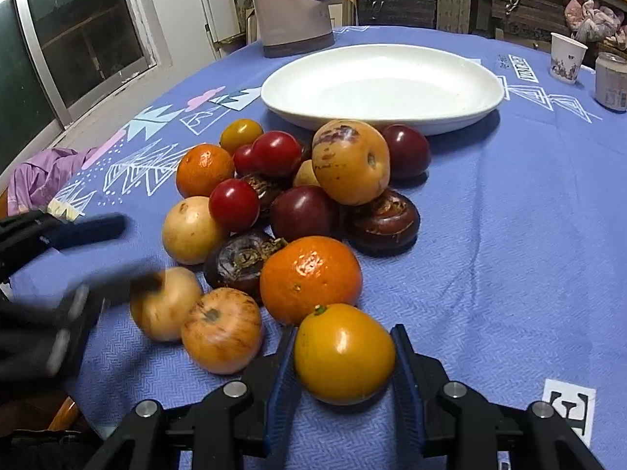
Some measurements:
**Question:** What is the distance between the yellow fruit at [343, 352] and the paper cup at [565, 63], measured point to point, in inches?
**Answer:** 22.8 in

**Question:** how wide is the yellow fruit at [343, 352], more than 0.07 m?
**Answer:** no

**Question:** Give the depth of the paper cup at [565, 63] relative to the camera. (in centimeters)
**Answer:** 32.2 cm

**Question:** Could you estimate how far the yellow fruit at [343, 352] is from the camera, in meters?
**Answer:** 0.098 m

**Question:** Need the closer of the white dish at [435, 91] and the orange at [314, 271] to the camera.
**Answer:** the orange

